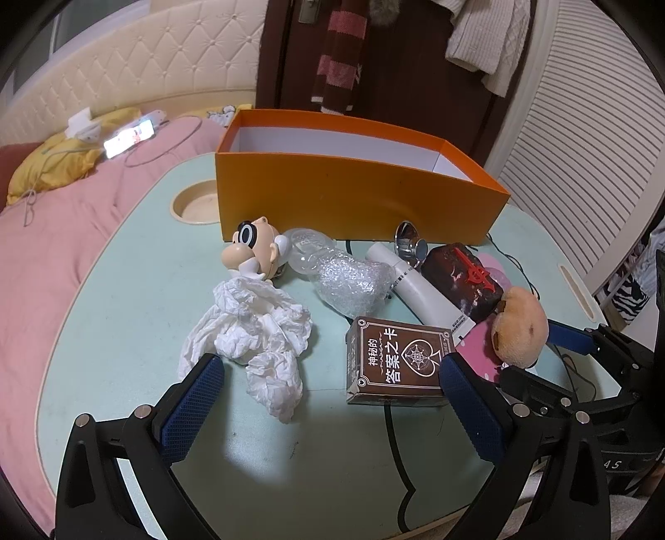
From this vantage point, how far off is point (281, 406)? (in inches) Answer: Approximately 4 inches.
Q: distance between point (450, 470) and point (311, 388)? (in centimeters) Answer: Approximately 9 centimeters.
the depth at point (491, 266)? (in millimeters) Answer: Approximately 213 millimeters.
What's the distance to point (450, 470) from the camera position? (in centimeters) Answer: Approximately 9 centimeters.
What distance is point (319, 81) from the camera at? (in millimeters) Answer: Approximately 542 millimeters.
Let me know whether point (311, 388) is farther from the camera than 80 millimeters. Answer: Yes.
